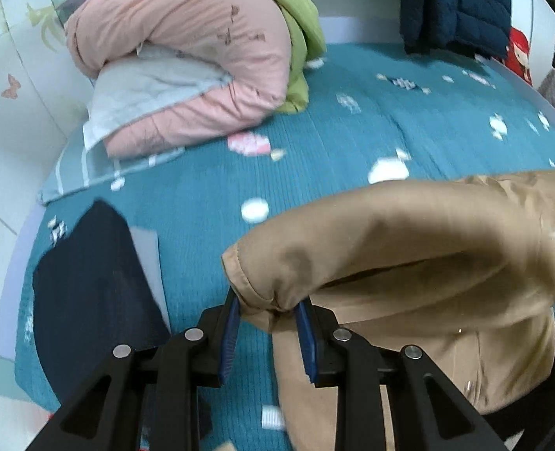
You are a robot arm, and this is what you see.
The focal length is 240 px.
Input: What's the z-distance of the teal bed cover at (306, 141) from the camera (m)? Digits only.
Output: 0.450
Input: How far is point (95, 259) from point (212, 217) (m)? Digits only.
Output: 0.194
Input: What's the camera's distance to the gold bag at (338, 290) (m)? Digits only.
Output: can't see any gold bag
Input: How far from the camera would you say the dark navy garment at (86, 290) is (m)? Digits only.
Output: 0.215
